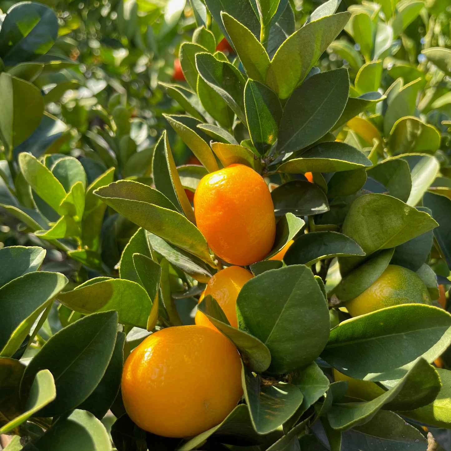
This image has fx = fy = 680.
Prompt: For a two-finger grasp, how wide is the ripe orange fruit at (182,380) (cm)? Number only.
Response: 3.7

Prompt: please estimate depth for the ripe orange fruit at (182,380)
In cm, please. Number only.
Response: 20.0

